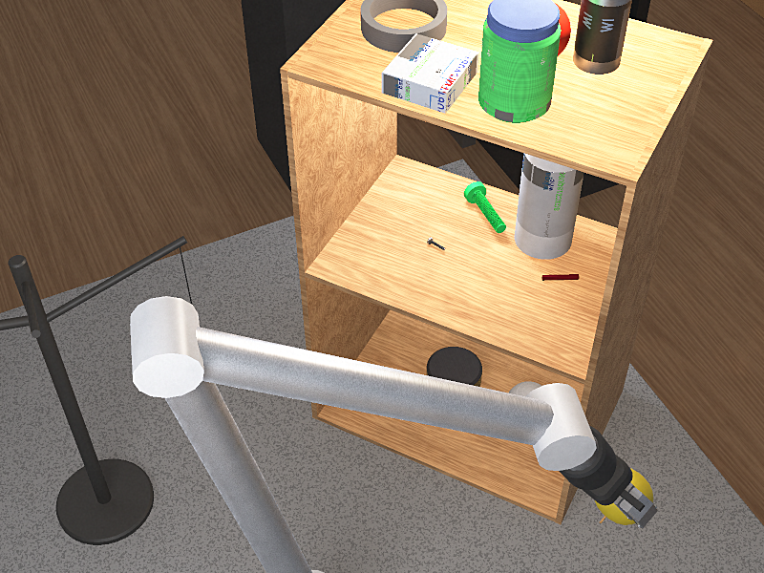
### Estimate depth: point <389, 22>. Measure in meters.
1.23 metres

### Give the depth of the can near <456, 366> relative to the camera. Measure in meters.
1.65 metres

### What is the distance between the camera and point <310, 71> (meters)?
1.17 metres

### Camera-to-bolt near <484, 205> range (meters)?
1.45 metres

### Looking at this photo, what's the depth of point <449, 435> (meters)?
1.61 metres

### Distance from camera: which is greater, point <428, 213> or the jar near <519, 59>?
point <428, 213>

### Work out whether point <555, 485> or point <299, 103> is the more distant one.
point <555, 485>

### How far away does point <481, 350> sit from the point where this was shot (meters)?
1.72 metres

